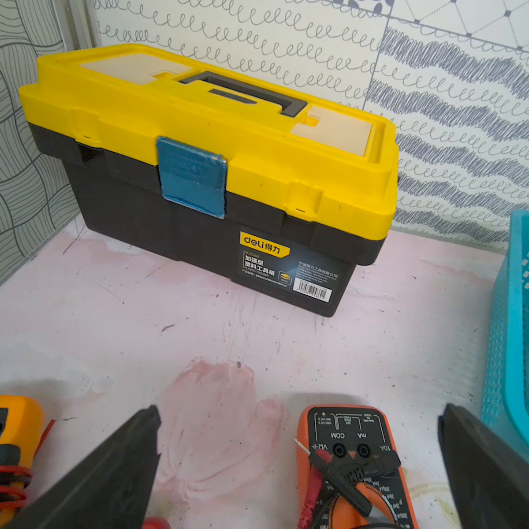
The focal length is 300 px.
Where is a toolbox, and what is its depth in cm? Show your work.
Position in the image: (225, 171)
Endpoints: (21, 101), (388, 228)
Apparent span = √((388 - 21)² + (228 - 101)²) = 388 px
True span ≈ 34.4 cm
Distance = focal length × true span / apparent span = 300 × 34.4 / 388 = 26.6 cm
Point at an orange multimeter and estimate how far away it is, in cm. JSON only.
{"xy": [346, 430], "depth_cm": 23.4}
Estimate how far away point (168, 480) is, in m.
0.22
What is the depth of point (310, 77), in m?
0.42
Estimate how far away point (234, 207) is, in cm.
27.2
